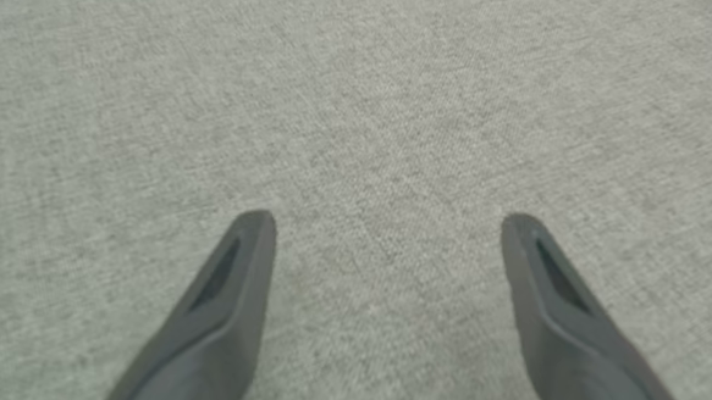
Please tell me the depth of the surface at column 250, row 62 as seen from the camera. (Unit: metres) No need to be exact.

0.17 m from the camera.

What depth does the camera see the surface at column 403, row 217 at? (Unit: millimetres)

Roughly 132 mm from the viewpoint.

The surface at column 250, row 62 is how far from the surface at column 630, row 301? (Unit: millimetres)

It comes to 118 mm.

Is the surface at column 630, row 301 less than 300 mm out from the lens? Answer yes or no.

Yes

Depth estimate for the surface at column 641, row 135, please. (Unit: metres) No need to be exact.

Its depth is about 0.15 m.

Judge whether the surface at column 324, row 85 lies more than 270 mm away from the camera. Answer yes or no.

No

